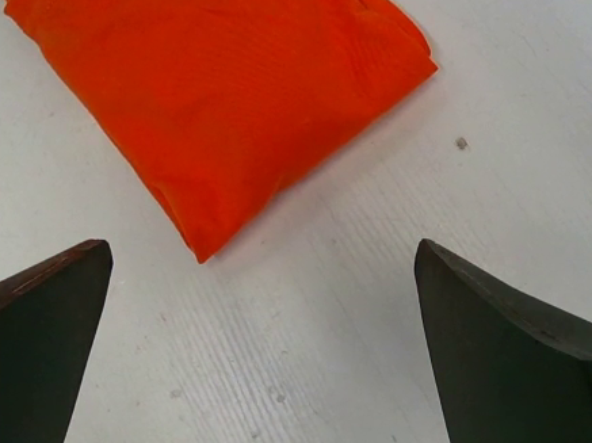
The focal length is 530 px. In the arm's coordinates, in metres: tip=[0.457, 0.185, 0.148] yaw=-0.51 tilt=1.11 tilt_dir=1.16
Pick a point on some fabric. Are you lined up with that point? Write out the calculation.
Fabric: at (197, 4)
Where the gripper would land if it went straight down: (317, 281)
Offset right in the image ≈ -0.060 m
Offset up in the image ≈ 0.143 m
Image right, in the arm's axes = (cos(yaw), sin(yaw)) = (cos(-0.51), sin(-0.51)) = (0.873, -0.488)
Image up, in the arm's axes = (-sin(yaw), cos(yaw)) = (0.488, 0.873)
Move = offset right * image right + offset up * image up = -0.060 * (0.873, -0.488) + 0.143 * (0.488, 0.873) = (0.017, 0.154) m
Target = tip + move = (0.457, 0.185) + (0.017, 0.154) = (0.474, 0.339) m
Length of the move = sqrt(0.017^2 + 0.154^2) = 0.155 m
Lined up (within 0.02 m)? 0.155 >= 0.02, so no
